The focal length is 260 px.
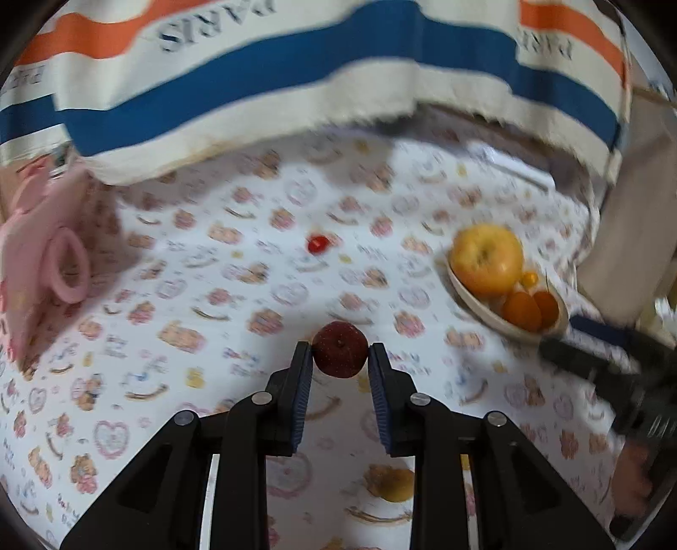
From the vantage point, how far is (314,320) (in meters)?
0.232

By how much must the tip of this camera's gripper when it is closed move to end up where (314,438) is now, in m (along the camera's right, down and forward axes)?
(-0.015, 0.067, 0.017)

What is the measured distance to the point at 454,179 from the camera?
0.288m

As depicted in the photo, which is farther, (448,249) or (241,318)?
(448,249)

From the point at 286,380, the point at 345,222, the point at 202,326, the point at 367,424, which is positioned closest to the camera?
the point at 286,380

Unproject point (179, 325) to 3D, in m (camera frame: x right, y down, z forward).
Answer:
(-0.143, 0.039, 0.203)

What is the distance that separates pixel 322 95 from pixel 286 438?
24.3 cm

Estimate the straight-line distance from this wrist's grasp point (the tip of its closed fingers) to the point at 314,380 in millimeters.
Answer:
68

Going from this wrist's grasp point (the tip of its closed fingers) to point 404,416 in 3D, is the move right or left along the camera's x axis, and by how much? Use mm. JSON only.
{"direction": "right", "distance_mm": 22}

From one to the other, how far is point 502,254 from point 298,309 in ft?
0.695

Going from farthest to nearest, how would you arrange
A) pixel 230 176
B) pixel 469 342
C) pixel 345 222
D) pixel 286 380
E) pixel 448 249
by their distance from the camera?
pixel 448 249, pixel 345 222, pixel 230 176, pixel 469 342, pixel 286 380

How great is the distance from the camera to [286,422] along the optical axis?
0.072 metres

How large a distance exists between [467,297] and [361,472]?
0.643ft

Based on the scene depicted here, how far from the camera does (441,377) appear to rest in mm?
195

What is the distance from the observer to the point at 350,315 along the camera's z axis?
9.50 inches

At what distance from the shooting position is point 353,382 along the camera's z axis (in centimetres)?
18.6

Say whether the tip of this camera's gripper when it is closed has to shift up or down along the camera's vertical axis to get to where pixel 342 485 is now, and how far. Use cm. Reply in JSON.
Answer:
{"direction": "down", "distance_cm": 9.0}

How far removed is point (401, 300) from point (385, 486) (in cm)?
18.7

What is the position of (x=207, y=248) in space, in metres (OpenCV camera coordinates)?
(-0.165, -0.043, 0.301)

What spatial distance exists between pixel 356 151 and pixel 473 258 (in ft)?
0.566

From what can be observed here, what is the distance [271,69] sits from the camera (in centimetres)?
17.1

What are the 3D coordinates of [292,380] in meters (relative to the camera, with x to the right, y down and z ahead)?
(-0.016, 0.036, 0.090)

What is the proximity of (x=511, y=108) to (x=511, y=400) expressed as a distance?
0.400 metres

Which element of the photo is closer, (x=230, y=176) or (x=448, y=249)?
(x=230, y=176)

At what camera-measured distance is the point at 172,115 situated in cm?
17.8

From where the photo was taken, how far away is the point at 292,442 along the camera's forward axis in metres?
0.067

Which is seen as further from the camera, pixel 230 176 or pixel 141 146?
pixel 230 176
